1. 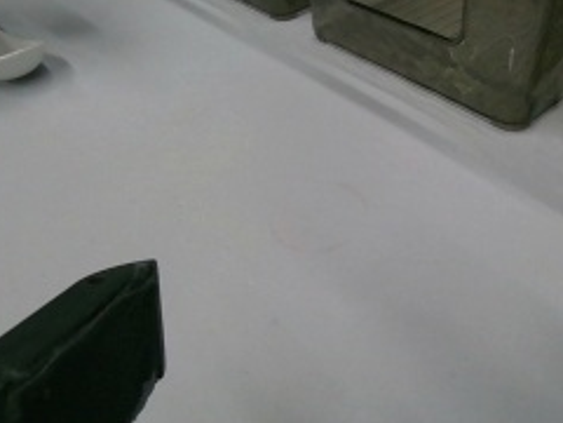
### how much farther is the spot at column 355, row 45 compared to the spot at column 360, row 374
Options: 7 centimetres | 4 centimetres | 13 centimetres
13 centimetres

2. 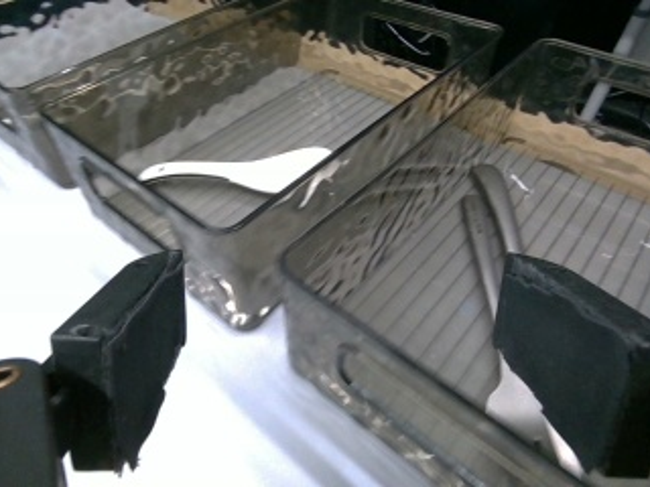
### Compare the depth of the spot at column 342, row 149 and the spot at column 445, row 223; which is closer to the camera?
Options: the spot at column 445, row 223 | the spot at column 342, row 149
the spot at column 342, row 149

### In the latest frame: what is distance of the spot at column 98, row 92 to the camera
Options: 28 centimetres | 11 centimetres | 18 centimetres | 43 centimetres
28 centimetres

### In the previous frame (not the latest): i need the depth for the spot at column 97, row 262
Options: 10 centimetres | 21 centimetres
21 centimetres

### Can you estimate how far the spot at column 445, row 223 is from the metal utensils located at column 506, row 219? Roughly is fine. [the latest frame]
4 centimetres

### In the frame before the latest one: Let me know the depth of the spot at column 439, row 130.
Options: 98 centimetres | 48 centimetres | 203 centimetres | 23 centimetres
23 centimetres

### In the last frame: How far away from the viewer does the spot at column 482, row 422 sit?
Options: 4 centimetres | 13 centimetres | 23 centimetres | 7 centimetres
13 centimetres

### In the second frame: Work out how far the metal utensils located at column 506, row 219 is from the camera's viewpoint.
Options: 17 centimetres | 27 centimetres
27 centimetres

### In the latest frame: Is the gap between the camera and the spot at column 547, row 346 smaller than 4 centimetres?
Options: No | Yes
No

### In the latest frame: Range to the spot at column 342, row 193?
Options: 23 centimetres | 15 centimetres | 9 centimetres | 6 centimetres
23 centimetres

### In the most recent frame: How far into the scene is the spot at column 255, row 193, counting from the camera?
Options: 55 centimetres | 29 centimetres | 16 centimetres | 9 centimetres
29 centimetres

